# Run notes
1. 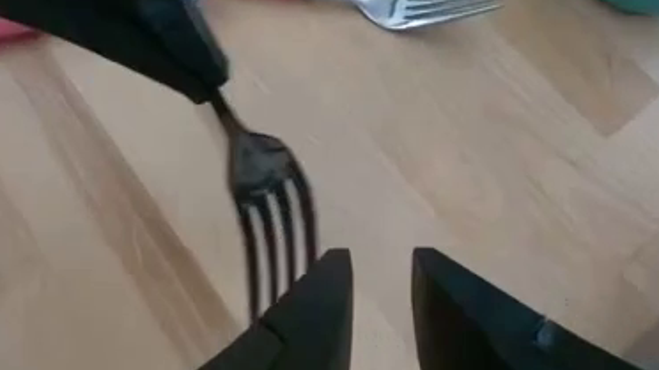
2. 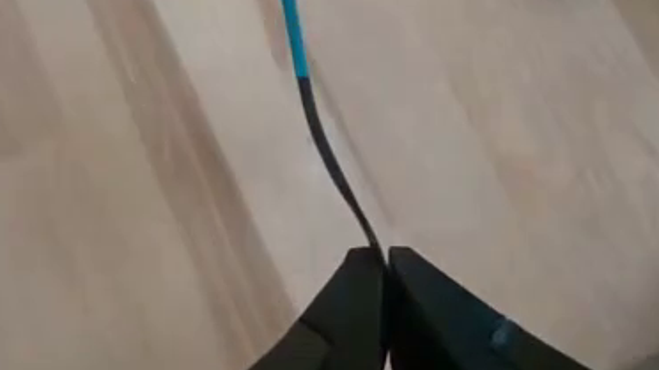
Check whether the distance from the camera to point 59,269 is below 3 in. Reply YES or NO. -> NO
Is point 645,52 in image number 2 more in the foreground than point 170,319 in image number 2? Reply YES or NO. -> NO
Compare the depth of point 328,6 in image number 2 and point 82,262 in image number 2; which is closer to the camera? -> Point 82,262 in image number 2 is closer to the camera.
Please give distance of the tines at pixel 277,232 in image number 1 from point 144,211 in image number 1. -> Straight line: 3.9 in.
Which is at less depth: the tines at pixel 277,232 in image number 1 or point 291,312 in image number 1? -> Point 291,312 in image number 1, I think.
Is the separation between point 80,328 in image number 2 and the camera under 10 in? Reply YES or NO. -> YES
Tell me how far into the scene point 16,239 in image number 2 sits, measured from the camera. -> I'd say 7.3 in.
